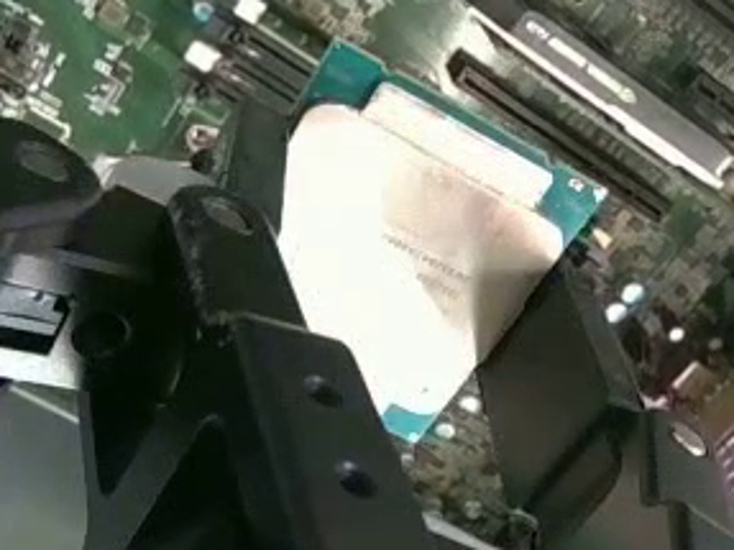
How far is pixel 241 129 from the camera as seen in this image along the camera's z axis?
138mm

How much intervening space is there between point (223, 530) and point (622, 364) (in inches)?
2.85

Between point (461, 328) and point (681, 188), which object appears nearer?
point (461, 328)

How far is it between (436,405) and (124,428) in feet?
0.213

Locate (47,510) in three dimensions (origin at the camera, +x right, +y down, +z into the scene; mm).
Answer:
(-109, 81, 342)

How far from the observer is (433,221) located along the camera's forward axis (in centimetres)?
14.3

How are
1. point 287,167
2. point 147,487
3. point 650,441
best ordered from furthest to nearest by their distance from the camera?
point 287,167 → point 650,441 → point 147,487

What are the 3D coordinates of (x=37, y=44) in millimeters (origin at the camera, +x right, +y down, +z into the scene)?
(-107, -75, 326)

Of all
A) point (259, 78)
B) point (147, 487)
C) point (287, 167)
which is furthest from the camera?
point (259, 78)

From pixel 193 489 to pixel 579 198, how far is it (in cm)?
7.8

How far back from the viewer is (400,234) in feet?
0.473

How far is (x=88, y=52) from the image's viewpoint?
32.9cm

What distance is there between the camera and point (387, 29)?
0.331 m

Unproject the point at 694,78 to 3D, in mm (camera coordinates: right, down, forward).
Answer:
(108, -65, 336)

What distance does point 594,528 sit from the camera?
0.115 m

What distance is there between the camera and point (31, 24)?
0.323m

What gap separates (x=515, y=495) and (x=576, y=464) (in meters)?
0.011

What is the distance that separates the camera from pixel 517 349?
149 mm

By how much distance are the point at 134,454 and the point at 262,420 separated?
2.7 centimetres

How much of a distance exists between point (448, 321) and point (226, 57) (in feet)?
0.642

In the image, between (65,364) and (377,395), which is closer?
(65,364)

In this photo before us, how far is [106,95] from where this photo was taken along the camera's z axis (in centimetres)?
33.6

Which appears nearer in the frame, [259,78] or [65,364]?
[65,364]
